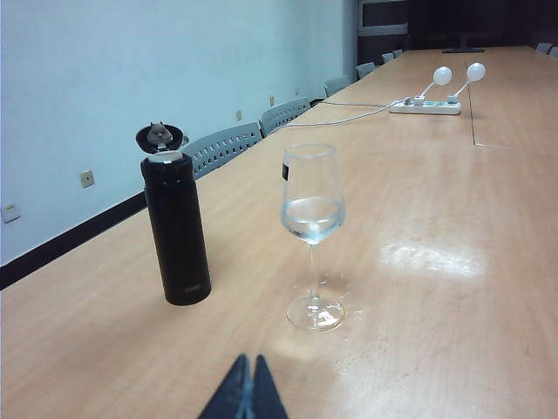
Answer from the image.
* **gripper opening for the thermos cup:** 64 mm.
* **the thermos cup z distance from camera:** 515 mm.
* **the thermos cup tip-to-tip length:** 257 mm.
